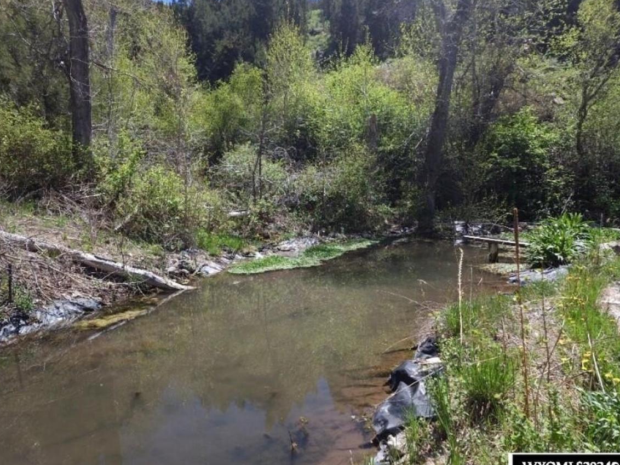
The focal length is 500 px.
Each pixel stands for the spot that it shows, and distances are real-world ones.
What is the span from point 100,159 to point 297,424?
9419 mm

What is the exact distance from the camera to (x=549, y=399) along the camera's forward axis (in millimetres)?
3620

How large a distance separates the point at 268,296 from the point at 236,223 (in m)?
4.51

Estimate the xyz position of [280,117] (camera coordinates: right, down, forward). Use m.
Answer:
(-1.22, -4.78, 20.88)

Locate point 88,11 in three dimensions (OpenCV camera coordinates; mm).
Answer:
(-6924, -6896, 15640)

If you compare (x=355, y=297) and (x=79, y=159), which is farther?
(x=79, y=159)

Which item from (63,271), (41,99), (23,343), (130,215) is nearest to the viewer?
(23,343)

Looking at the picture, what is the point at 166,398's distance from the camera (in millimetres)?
5846

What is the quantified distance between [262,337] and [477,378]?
428 centimetres

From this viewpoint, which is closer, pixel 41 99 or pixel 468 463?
pixel 468 463

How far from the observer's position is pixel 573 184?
57.5ft

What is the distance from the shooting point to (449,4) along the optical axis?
57.3 ft

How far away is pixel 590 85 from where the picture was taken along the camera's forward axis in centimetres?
1745

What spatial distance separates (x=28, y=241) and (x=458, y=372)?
773 cm

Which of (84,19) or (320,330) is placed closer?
(320,330)

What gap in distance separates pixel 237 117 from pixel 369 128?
5879mm

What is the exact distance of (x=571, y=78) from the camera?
1810cm

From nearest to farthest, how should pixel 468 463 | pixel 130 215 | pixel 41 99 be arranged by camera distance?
pixel 468 463 → pixel 130 215 → pixel 41 99

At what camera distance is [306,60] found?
80.7 feet

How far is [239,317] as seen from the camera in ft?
28.9

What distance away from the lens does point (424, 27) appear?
19.0 meters

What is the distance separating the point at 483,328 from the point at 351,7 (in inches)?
2272

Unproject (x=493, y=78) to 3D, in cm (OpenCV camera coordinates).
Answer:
(677, -569, 1871)
